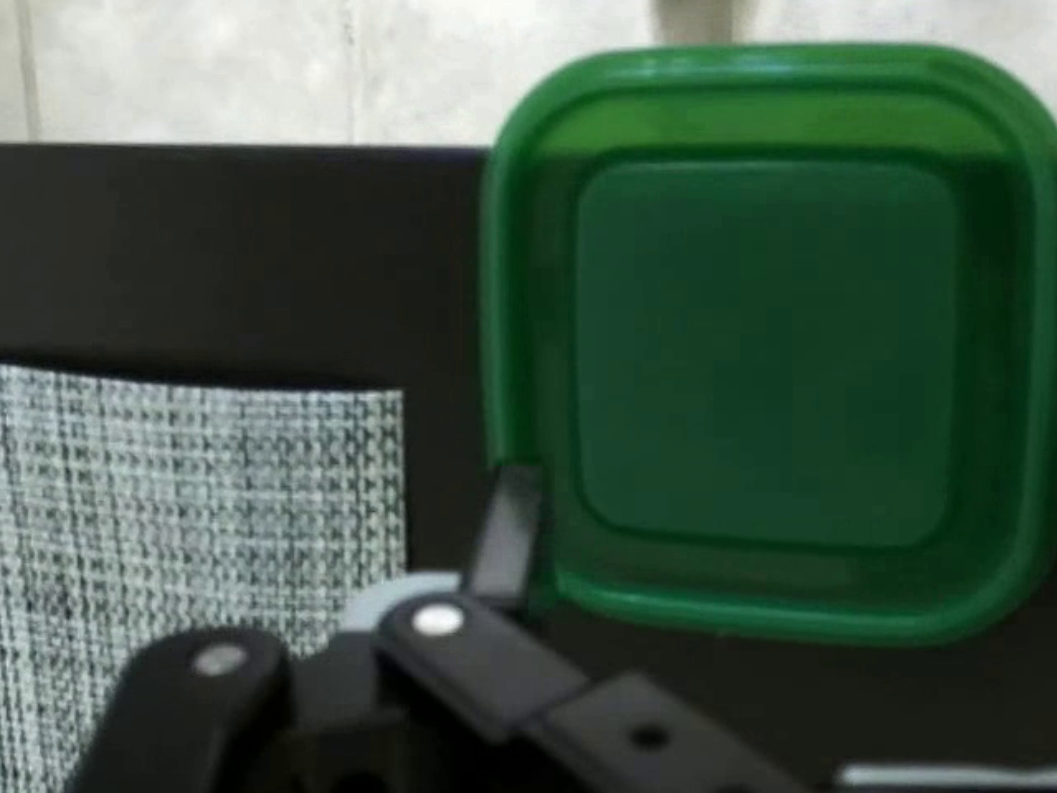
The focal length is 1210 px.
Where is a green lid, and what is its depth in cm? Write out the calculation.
Position in the image: (785, 213)
Edges: (780, 47), (780, 635)
Span in the image = 635 - 47 = 588 px
True span ≈ 8.9 cm
Distance from the camera = focal length × true span / span in the image = 1210 × 8.9 / 588 = 18.3 cm
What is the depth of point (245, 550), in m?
0.209
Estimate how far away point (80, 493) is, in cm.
21.3
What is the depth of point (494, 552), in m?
0.131
